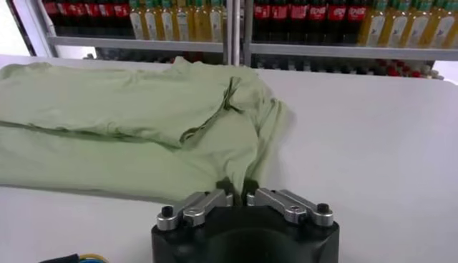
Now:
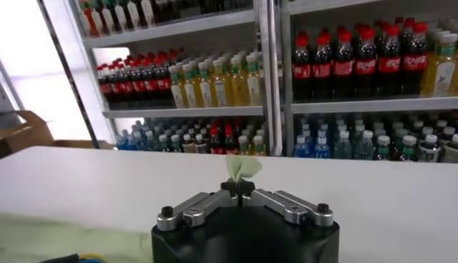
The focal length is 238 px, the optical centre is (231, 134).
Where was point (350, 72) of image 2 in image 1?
[304, 16]
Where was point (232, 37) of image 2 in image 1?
out of view
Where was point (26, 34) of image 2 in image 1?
out of view
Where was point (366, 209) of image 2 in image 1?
[298, 98]
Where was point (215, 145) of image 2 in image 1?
hidden
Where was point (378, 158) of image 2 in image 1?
hidden
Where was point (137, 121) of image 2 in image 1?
[89, 54]
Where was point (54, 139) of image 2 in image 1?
out of view
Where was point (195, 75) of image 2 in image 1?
[156, 5]
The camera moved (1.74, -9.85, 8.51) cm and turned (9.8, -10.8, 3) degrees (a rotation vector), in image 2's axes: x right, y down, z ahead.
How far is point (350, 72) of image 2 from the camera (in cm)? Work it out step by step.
Match in image 1: (304, 16)
Lens distortion: small
Without the rotation = (304, 16) rotated by (-9.8, 10.8, -3) degrees = (344, 52)
Shift in y = 52 - 72 = -20 px
Pixels from centre = 52 - 134 = -82 px
Depth = (focal length · move down - pixels from centre · move ahead) / shift = (238 · (-9.85) - (-82) · 8.51) / (-20) = (-2344.3 - (-697.82)) / (-20) = -1646.48 / (-20) = 82.3 cm
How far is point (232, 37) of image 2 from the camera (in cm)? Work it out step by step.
Match in image 1: out of view, so can't triangulate
Depth ≈ 120.5 cm
